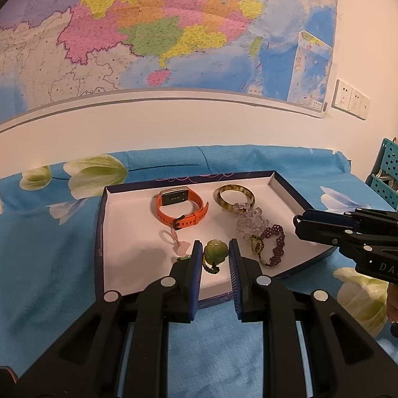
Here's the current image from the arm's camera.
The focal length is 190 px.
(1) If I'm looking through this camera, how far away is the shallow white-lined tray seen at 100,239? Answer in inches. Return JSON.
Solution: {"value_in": 7}
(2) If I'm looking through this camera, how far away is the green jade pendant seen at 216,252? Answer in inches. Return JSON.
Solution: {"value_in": 5}
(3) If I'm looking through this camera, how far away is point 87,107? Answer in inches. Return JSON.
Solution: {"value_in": 10}
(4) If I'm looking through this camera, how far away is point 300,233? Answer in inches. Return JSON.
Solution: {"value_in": 6}
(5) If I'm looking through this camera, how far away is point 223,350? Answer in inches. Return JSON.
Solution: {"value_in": 5}
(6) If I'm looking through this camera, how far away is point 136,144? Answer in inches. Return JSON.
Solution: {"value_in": 13}
